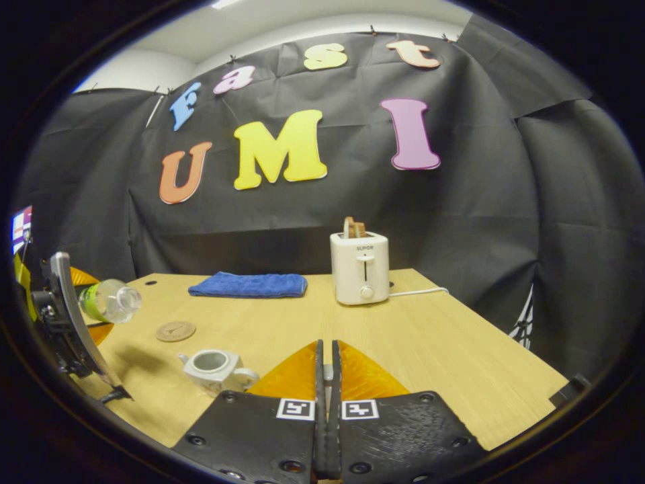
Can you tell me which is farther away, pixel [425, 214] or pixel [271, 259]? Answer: Pixel [271, 259]
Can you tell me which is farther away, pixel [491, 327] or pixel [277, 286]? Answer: Pixel [277, 286]
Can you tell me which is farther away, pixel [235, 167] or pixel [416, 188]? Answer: Pixel [235, 167]
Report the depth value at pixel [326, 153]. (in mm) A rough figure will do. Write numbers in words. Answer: Seven hundred nineteen millimetres
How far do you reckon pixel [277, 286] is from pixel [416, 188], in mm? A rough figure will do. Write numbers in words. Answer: Five hundred fifty-four millimetres
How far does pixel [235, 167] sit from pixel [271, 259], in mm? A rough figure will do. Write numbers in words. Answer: Four hundred fifty-three millimetres
